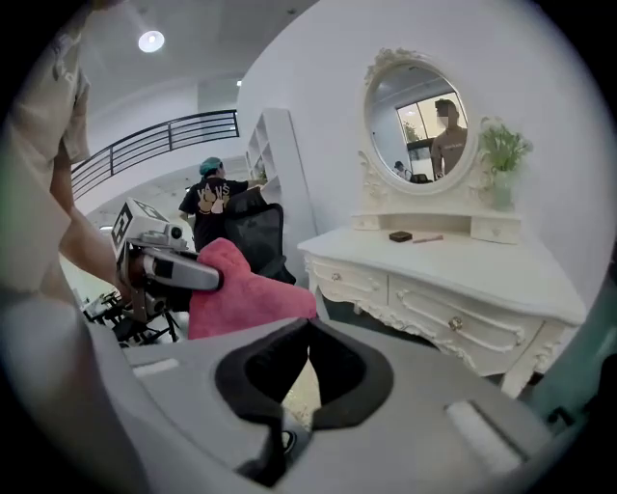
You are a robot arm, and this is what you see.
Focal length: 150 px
Depth of the surface at x=215, y=208 from the viewer? Tell me briefly. -> The depth of the surface at x=215, y=208 is 1.015 m.
How far is the surface at x=216, y=153 from where the picture was taken? Answer in a sentence. -> By my estimate, the surface at x=216, y=153 is 2.434 m from the camera.
What's nearer the camera in this picture, the surface at x=307, y=113 or the surface at x=216, y=144? Answer in a sentence. -> Of the surface at x=307, y=113 and the surface at x=216, y=144, the lower depth value goes to the surface at x=307, y=113.
